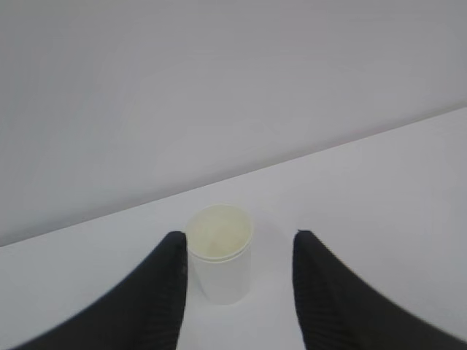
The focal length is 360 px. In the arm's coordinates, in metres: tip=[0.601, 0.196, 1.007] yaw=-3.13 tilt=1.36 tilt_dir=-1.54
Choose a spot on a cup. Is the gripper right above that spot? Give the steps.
Cup: at (219, 262)
Where the gripper would land: below the image
Error right in the image ≈ -0.025 m
Error up in the image ≈ 0.138 m
Image right, in the arm's axes = (cos(yaw), sin(yaw)) = (cos(-3.13), sin(-3.13)) = (-1.000, -0.012)
Image up, in the arm's axes = (-sin(yaw), cos(yaw)) = (0.012, -1.000)
Move = error right × image right + error up × image up = -0.025 × (-1.000, -0.012) + 0.138 × (0.012, -1.000) = (0.027, -0.138) m
Goal = tip + move = (0.601, 0.196) + (0.027, -0.138) = (0.628, 0.058) m
Length of the move = √(0.027² + (-0.138)²) = 0.141 m
Lined up (within 0.02 m)? 0.141 ≥ 0.02, so no
